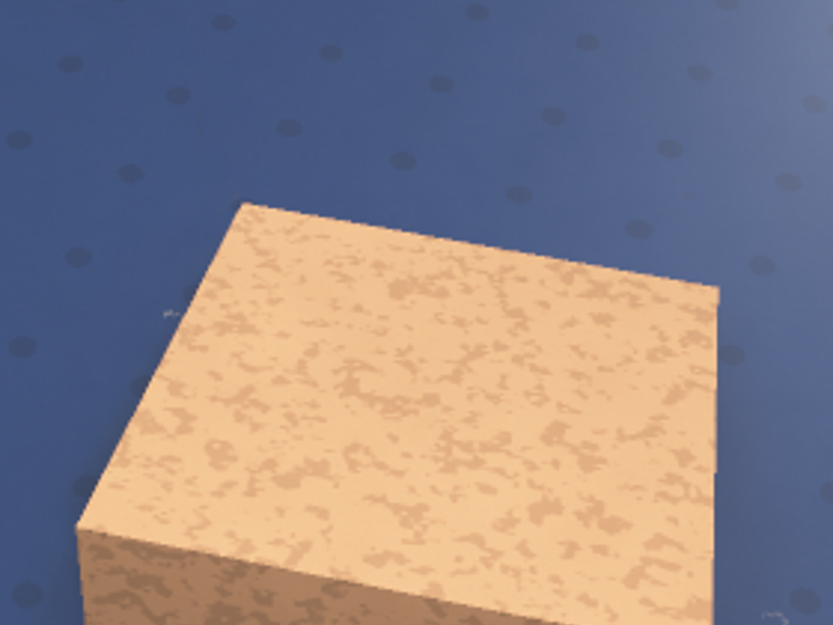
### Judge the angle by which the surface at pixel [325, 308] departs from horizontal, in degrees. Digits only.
21

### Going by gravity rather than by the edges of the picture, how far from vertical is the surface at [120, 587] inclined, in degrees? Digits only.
0

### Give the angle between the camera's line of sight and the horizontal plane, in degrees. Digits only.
48

